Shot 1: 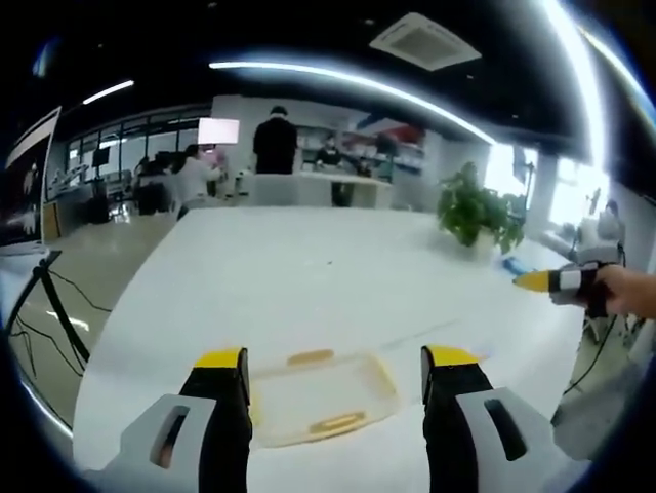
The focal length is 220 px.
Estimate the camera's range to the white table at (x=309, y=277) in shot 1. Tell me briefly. It's roughly 484 mm from the lens.
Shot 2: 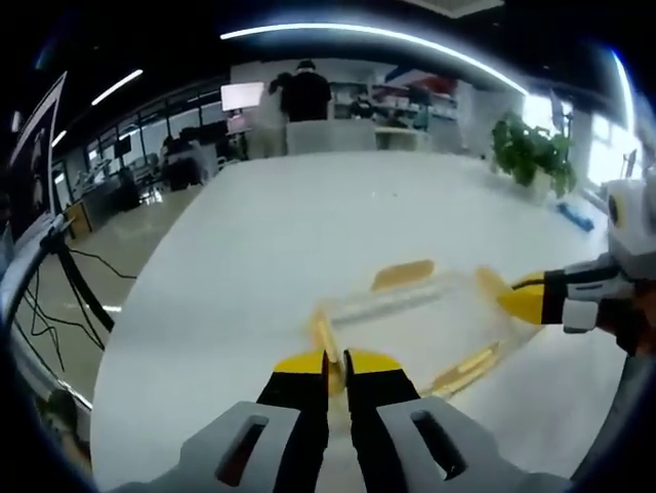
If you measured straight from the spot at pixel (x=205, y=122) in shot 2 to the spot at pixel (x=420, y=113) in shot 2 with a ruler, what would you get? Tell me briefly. Approximately 3761 mm.
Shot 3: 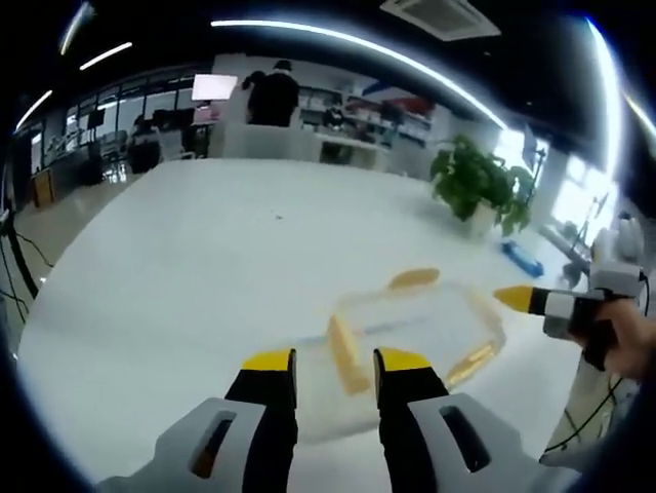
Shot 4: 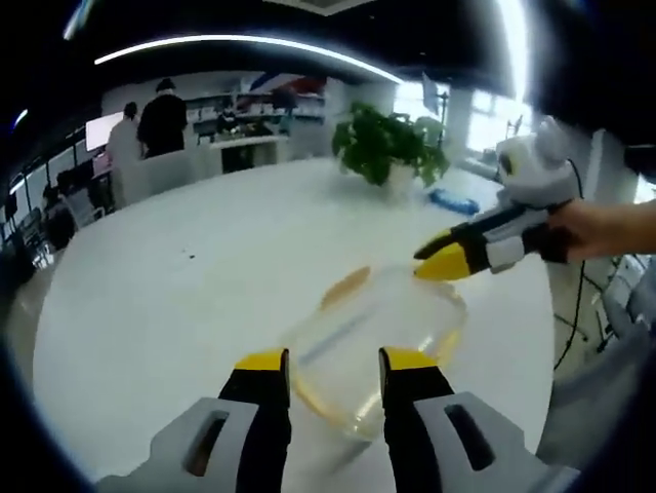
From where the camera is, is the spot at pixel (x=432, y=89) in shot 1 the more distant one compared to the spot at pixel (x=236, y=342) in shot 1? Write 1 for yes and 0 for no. 1
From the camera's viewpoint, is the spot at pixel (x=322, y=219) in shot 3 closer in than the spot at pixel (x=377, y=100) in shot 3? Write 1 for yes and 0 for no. 1
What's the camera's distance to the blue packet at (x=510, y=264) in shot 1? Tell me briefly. Approximately 645 mm.
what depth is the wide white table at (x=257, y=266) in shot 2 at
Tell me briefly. Estimated at 280 mm.
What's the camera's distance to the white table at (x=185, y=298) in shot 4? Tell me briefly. The camera is 262 mm from the white table at (x=185, y=298) in shot 4.
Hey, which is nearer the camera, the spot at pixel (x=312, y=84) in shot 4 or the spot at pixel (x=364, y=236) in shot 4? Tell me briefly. Going with the spot at pixel (x=364, y=236) in shot 4.
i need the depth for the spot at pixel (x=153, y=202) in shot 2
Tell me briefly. Looks like 2810 mm.
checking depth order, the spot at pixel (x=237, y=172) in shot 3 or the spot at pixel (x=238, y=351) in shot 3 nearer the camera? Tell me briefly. The spot at pixel (x=238, y=351) in shot 3 is closer.
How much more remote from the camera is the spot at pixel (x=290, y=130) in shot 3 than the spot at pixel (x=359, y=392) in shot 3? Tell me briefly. The spot at pixel (x=290, y=130) in shot 3 sits 678 mm further back.
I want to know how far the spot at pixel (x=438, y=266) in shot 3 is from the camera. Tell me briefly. I'd estimate 399 mm.
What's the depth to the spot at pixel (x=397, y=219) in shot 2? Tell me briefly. Roughly 374 mm.
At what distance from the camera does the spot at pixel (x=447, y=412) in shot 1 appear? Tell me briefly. 52 mm.
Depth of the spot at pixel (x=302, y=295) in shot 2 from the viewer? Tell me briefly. I'd say 235 mm.
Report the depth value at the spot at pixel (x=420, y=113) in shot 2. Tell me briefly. About 3079 mm from the camera.
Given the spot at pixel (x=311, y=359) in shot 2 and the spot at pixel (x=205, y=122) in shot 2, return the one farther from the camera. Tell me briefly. The spot at pixel (x=205, y=122) in shot 2 sits farther back.
